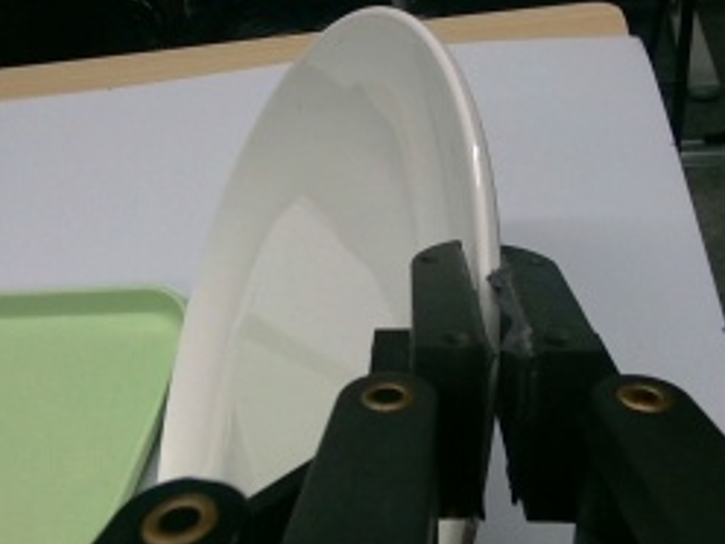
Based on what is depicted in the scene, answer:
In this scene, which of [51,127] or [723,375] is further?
[51,127]

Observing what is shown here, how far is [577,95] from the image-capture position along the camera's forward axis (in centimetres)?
37.6

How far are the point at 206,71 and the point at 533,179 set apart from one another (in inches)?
13.09

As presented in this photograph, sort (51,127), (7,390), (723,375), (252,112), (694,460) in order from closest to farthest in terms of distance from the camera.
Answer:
(694,460) < (723,375) < (7,390) < (252,112) < (51,127)

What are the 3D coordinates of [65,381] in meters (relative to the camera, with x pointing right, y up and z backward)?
(-0.132, -0.049, -0.299)

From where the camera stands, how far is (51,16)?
1.80 metres

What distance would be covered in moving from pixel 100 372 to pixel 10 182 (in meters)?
0.21

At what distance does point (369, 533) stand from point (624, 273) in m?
0.25

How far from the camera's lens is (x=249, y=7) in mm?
2293

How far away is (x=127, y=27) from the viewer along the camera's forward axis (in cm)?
188.3

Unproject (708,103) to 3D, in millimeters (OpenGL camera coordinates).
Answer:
(878, 426, -1522)

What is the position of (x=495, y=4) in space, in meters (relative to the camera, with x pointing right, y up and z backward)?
(0.247, 0.495, -1.145)

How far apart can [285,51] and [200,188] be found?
0.20 m

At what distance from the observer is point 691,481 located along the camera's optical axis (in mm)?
55

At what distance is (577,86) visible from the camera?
382mm

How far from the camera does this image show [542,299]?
0.282 feet

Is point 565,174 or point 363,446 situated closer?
point 363,446

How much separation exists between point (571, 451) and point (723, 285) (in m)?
1.26

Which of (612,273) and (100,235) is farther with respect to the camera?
(100,235)

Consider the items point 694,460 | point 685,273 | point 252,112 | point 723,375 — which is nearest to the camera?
point 694,460

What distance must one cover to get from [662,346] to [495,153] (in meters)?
0.15

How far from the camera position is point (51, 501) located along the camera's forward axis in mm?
257

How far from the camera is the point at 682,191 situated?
0.30 meters
